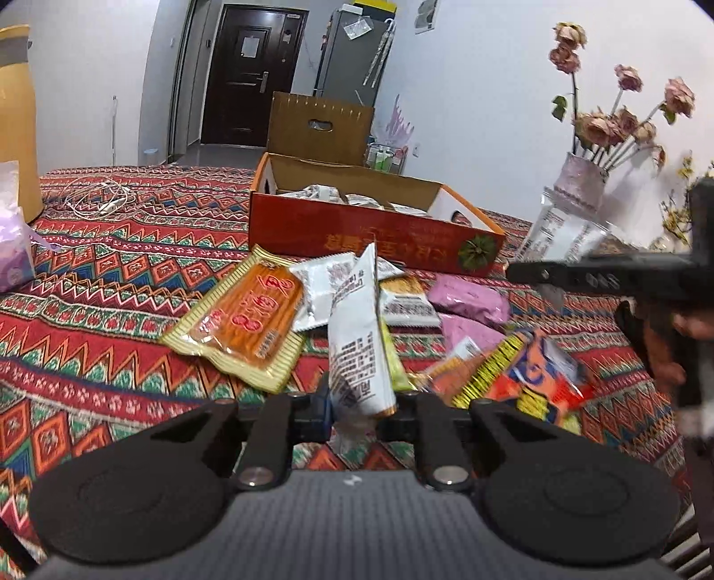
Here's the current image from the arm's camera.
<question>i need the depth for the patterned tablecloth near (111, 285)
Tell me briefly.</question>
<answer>It's 0.258 metres away.</answer>
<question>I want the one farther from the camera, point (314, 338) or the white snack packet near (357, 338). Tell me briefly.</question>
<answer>Point (314, 338), by depth.</answer>
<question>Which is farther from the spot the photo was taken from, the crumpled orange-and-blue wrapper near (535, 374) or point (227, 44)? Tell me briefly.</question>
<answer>Point (227, 44), I'd say.</answer>
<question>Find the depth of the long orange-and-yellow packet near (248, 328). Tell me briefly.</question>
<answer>That's 0.247 metres.</answer>
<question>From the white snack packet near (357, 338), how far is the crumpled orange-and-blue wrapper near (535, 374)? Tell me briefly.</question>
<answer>Roughly 0.167 metres.</answer>
